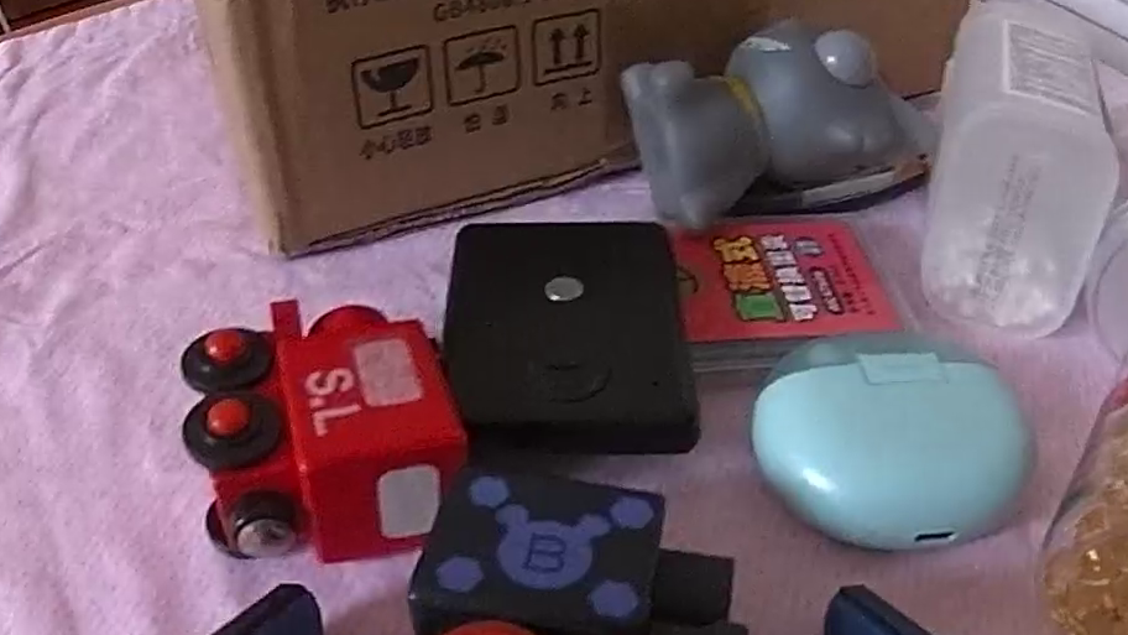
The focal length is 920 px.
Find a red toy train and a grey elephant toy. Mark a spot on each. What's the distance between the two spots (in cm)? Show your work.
Red toy train: pixel (334, 435), depth ≈ 15.3 cm
Grey elephant toy: pixel (802, 110), depth ≈ 21.6 cm
Offset across the image ≈ 12.3 cm
Depth offset = 21.6 - 15.3 = 6.3 cm
Total distance = √(offset across the image² + depth offset²) = √(12.3² + 6.3²) = 13.8 cm
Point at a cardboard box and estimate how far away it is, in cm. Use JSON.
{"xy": [423, 10], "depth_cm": 20.6}
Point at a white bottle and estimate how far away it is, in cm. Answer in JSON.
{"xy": [1028, 172], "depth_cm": 19.0}
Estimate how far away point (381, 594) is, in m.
0.163
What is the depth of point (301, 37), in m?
0.196
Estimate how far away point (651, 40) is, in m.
0.242
